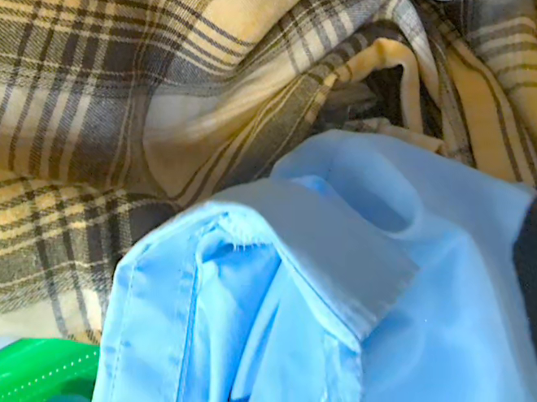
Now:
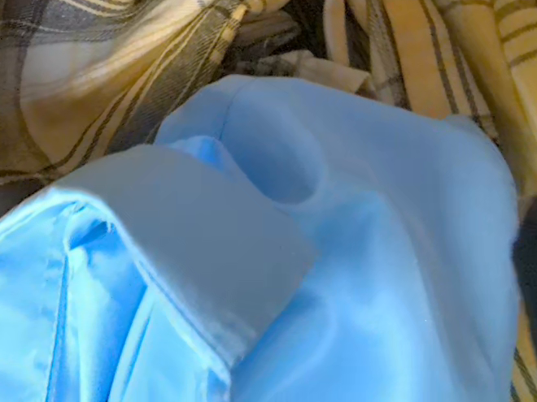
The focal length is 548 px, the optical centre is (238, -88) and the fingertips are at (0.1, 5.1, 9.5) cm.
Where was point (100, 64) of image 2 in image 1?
[209, 116]
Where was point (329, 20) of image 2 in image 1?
[405, 92]
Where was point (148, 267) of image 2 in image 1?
[292, 261]
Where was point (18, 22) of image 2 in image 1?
[149, 73]
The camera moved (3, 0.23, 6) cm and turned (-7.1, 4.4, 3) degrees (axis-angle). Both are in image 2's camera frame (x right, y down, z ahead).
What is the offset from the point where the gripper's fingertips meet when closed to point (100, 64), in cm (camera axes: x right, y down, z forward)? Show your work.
Same point in image 1: (209, 116)
Lens distortion: small
Without the rotation = (209, 116) rotated by (7.1, -4.4, -3) degrees = (177, 45)
Shift in x = 177 - 100 = 77 px
Pixels from centre = 177 - 238 = -61 px
Depth = (focal length * move right - pixels from centre * move ahead) / shift = (548 * 3 - (-61) * 6) / 77 = (1644 - (-366)) / 77 = 2010 / 77 = 26.1 cm
Right of the camera ≈ -6.6 cm
Down from the camera ≈ 6.8 cm
Offset = (right, down, depth) - fingertips = (-6.6, 6.8, 26.1) - (0.1, 5.1, 9.5) = (-6.7, 1.7, 16.6) cm
Between the fingers? no
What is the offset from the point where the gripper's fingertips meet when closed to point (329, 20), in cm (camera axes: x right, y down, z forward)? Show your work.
Same point in image 1: (405, 92)
Lens distortion: small
Without the rotation = (405, 92) rotated by (7.1, -4.4, -3) degrees = (363, 9)
Shift in x = 363 - 329 = 34 px
Pixels from centre = 363 - 238 = 125 px
Depth = (focal length * move right - pixels from centre * move ahead) / shift = (548 * 3 - 125 * 6) / 34 = (1644 - 750) / 34 = 894 / 34 = 26.3 cm
Right of the camera ≈ 4.3 cm
Down from the camera ≈ 4.8 cm
Offset = (right, down, depth) - fingertips = (4.3, 4.8, 26.3) - (0.1, 5.1, 9.5) = (4.2, -0.3, 16.8) cm
Between the fingers? no
